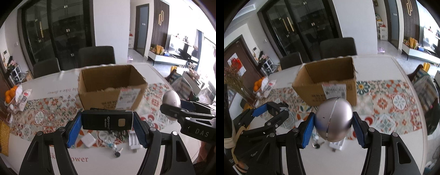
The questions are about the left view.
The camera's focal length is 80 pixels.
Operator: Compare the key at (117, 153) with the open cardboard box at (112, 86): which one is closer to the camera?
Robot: The key, it seems.
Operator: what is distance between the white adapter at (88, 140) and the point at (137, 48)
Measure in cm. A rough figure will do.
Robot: Best guess: 392 cm.
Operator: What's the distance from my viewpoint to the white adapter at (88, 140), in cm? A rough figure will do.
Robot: The white adapter at (88, 140) sits about 25 cm away.
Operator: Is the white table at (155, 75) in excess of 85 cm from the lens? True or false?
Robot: false
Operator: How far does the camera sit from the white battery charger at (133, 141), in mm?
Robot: Around 263 mm.
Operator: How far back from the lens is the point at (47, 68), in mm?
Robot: Maybe 632 mm.
